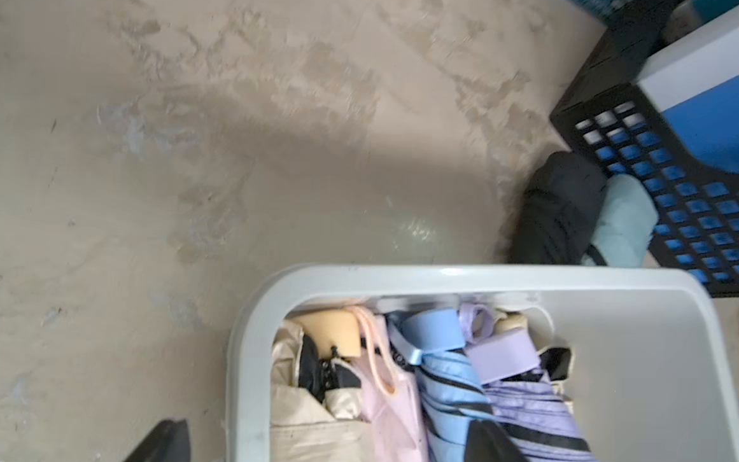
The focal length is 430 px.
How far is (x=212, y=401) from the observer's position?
26.6cm

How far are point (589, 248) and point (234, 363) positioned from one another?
360 mm

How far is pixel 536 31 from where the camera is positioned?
0.487 m

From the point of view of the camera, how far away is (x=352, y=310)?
238mm

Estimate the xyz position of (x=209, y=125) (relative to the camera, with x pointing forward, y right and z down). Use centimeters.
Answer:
(29.0, -11.5, -7.1)

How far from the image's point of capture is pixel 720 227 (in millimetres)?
440

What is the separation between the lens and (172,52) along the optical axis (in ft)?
0.934

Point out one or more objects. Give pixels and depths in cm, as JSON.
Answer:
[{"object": "black umbrella", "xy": [560, 210], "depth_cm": 39.5}]

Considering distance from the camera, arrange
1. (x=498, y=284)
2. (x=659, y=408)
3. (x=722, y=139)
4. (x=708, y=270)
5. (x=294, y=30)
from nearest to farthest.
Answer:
(x=498, y=284) < (x=659, y=408) < (x=294, y=30) < (x=722, y=139) < (x=708, y=270)

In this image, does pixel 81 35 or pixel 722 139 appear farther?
pixel 722 139

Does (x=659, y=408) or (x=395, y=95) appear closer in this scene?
(x=659, y=408)

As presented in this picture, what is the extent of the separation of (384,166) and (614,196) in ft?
0.796

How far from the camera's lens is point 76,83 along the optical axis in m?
0.253

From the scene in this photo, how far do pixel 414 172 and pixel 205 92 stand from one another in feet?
0.582

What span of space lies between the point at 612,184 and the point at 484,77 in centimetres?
16.3

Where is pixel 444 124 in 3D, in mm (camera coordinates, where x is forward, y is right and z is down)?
(393, 66, -93)

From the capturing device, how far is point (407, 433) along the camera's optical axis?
24.5 cm

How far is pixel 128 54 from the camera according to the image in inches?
10.64
